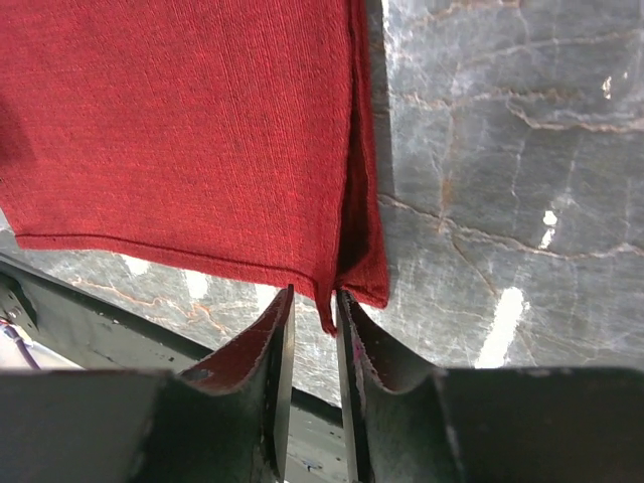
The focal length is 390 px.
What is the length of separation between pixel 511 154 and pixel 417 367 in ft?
0.227

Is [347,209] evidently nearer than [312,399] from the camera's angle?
Yes

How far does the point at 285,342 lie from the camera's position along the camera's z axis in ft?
0.380

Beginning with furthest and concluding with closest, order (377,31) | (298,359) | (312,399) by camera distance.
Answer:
(312,399)
(298,359)
(377,31)

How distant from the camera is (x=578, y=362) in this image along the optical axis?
13.7cm

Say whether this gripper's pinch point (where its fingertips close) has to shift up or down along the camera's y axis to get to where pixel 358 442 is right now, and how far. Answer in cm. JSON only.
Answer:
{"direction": "down", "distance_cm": 2.0}

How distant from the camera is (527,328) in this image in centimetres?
13.9

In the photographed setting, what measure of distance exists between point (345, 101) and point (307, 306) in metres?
0.102

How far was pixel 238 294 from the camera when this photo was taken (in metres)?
0.210

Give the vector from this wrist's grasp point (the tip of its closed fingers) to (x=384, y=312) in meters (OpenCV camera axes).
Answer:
(0.029, 0.009, 0.018)

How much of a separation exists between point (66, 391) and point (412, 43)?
4.27 inches

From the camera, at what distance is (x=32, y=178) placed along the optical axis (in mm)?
231

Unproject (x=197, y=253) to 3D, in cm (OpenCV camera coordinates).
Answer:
(-6.1, 0.5, 19.7)

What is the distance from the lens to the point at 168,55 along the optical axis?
0.140 metres

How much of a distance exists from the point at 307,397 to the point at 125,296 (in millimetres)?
146

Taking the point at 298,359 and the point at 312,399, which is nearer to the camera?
the point at 298,359

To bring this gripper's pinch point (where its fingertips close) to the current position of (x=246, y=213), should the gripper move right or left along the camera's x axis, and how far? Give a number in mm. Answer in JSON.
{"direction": "left", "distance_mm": 29}

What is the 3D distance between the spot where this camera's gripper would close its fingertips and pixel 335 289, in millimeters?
15

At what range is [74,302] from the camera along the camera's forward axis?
0.326 m

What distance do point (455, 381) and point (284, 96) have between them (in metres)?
0.114

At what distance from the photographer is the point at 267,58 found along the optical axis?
12.4 cm

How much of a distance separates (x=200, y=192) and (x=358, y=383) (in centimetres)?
12.2

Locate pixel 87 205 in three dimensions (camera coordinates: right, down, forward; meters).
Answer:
(-0.133, -0.021, 0.222)

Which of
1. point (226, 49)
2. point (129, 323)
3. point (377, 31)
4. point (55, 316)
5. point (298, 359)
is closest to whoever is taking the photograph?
point (377, 31)

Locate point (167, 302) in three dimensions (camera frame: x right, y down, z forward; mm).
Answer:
(-98, 39, 252)

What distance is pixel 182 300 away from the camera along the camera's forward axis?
0.242 metres

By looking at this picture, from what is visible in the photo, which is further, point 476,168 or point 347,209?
point 347,209
